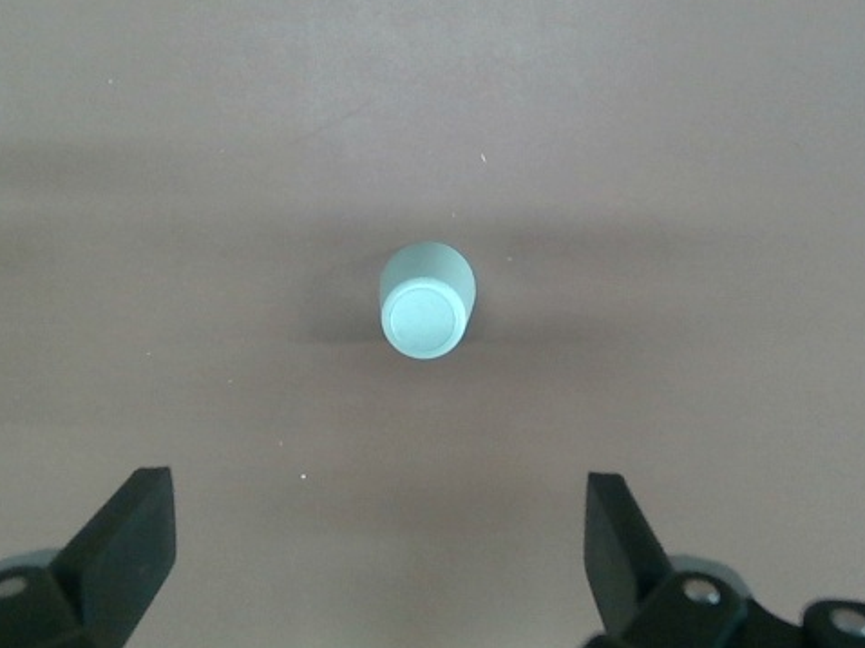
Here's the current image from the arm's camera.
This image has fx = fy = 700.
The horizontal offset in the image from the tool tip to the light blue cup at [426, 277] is 1 cm to the right.
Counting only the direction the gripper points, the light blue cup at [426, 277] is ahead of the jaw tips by 30 cm.
